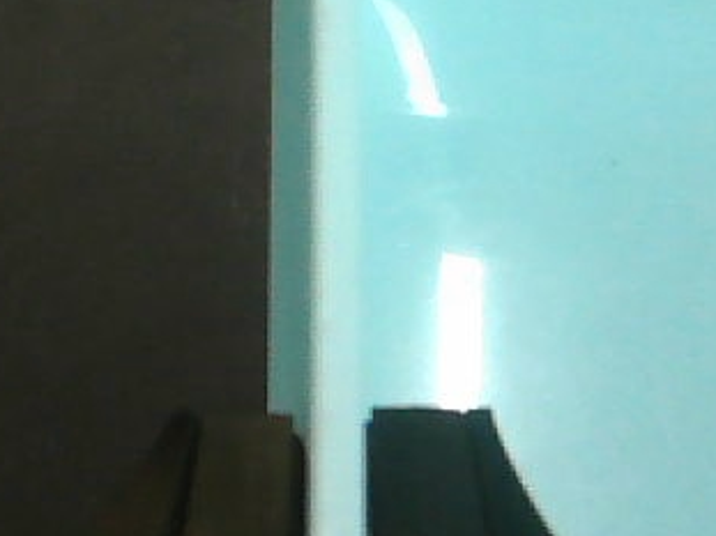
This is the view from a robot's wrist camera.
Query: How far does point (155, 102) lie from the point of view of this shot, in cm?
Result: around 60.0 cm
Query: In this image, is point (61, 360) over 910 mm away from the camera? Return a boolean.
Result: false
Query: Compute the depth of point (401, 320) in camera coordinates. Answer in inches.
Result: around 8.6 in
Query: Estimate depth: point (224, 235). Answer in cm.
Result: around 51.0 cm
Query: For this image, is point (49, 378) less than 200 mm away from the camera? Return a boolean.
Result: false
